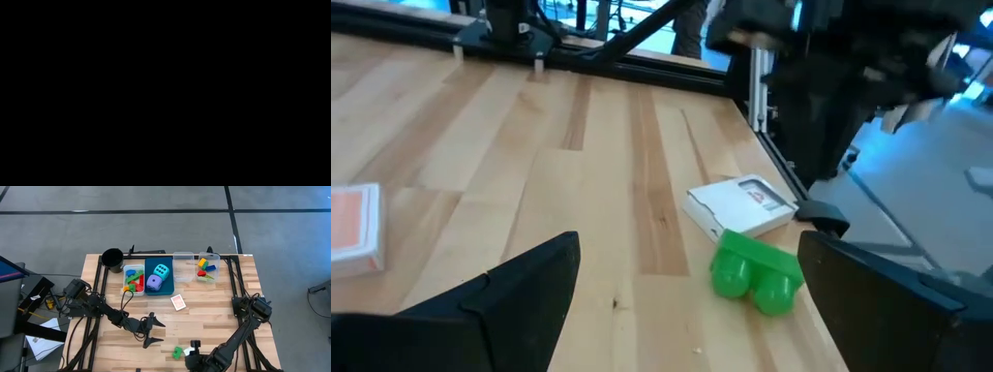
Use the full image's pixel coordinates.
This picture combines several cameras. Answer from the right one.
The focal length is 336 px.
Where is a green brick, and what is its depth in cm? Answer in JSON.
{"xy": [756, 274], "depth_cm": 23.5}
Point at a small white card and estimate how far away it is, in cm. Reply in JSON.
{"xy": [740, 206], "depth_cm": 29.6}
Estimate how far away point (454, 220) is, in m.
0.243
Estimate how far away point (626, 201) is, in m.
0.300
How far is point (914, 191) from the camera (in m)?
2.261
